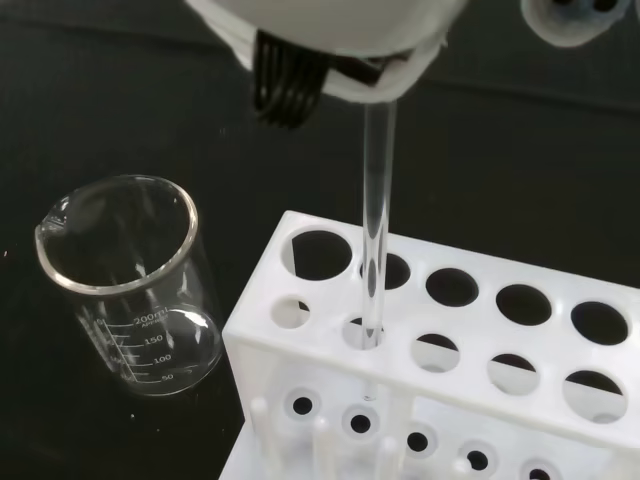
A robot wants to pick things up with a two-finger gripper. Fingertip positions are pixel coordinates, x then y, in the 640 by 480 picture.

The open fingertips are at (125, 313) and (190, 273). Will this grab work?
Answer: No

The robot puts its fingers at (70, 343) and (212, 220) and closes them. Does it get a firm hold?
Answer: Yes

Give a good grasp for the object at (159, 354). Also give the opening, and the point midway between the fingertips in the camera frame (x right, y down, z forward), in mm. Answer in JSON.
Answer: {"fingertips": [[39, 312], [227, 234]], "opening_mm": 90, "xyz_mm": [-86, 14, 287]}

